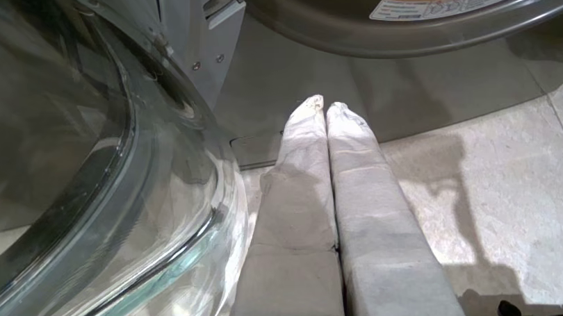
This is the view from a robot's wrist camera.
1. How far from the camera would you say the spot at <395, 64> is?
About 0.533 m from the camera.
2. Which is at less depth: the spot at <545, 98> or the spot at <184, 21>?
That would be the spot at <184, 21>.
3. Please tell me whether the spot at <359, 87> or the spot at <555, 294> is farther from the camera.
The more distant is the spot at <555, 294>.
4. As seen in the photo, which lies farther from the camera: the spot at <457, 160> or the spot at <400, 29>?
That would be the spot at <457, 160>.
5. Measure the straight-line distance from the spot at <395, 64> to the spot at <400, 29>.
My estimate is 0.051 m.
6. how far is it the spot at <184, 21> to the spot at <457, 160>
Straight line: 0.605 m.
7. Taking depth into account, what's the distance between the spot at <545, 98> and the spot at <555, 294>?
About 0.335 m apart.
